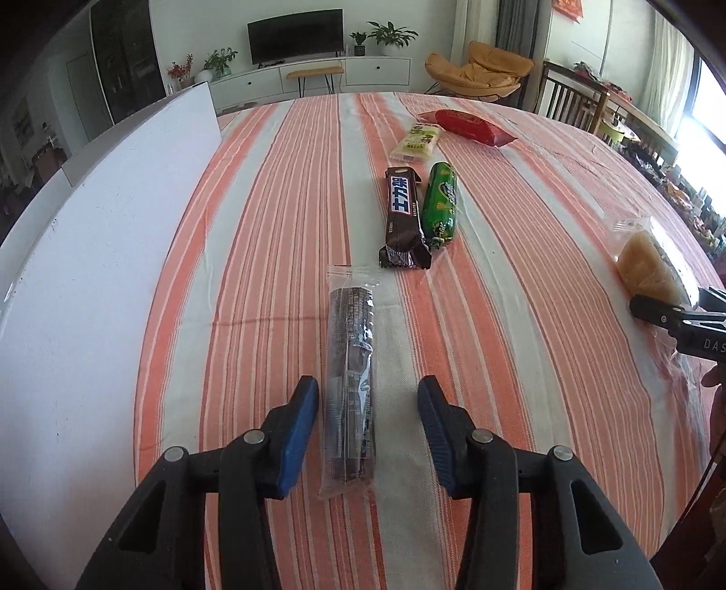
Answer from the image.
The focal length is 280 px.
From the camera's viewpoint, the farther of pixel column 366, row 205 and pixel column 419, row 385 is pixel column 366, row 205.
The depth of pixel column 167, row 185 is 17 cm.
Measured in 3D, the distance from pixel column 419, row 385 to pixel column 503, row 184 is 22 cm.
Between pixel column 570, row 294 and pixel column 437, row 97, the one lying at greater depth is pixel column 437, row 97.
The scene depth at pixel column 262, row 462 is 7 cm.
